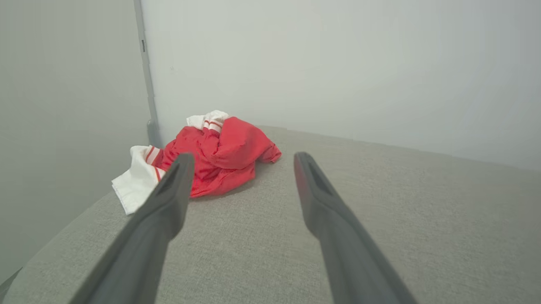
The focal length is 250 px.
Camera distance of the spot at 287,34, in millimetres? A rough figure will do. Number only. 680
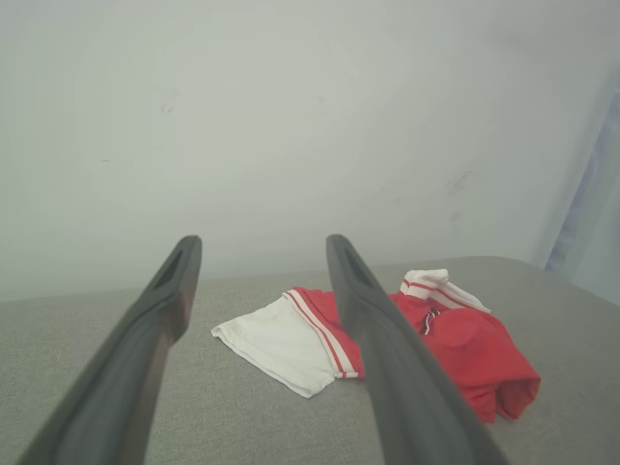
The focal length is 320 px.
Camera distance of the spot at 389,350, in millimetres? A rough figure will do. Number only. 67
